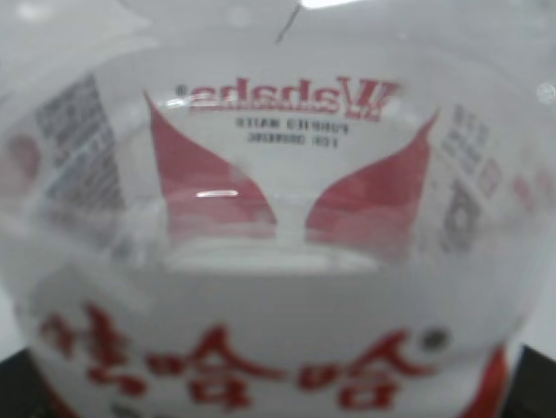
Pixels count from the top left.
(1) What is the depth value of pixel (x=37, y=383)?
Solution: 67 mm
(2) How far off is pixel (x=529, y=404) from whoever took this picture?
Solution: 61 mm
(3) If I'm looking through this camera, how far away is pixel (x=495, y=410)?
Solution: 61 mm
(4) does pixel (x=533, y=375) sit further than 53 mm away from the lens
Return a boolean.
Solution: true
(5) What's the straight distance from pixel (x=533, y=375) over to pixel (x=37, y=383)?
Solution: 72 mm
